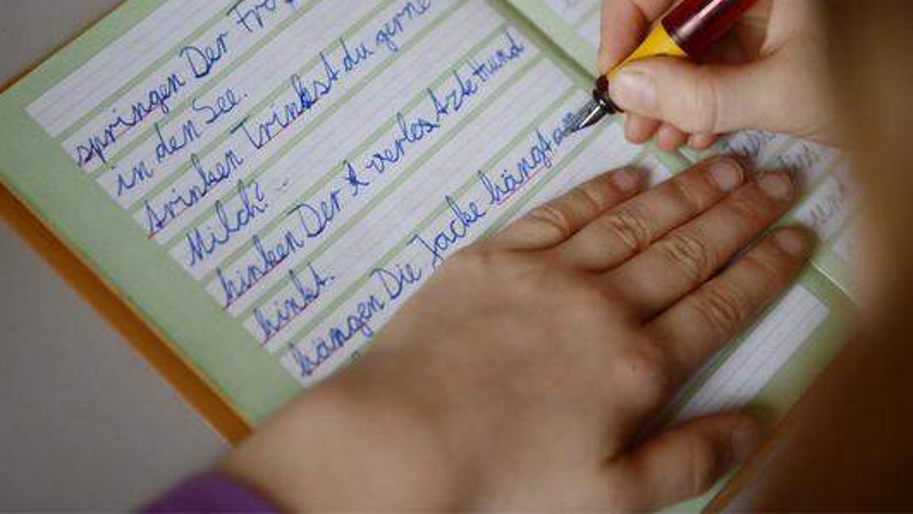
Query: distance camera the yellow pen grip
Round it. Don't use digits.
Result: twenty-eight centimetres
